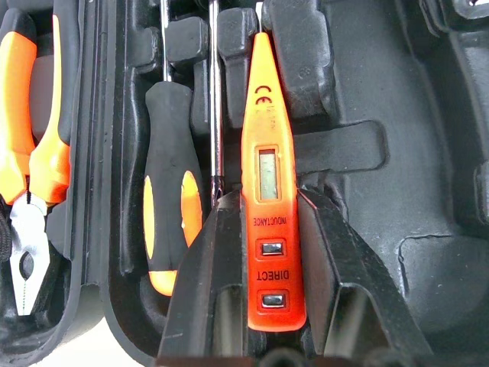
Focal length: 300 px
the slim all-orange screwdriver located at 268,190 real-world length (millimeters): 95
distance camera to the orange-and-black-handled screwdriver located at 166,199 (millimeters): 100
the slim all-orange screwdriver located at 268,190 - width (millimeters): 16
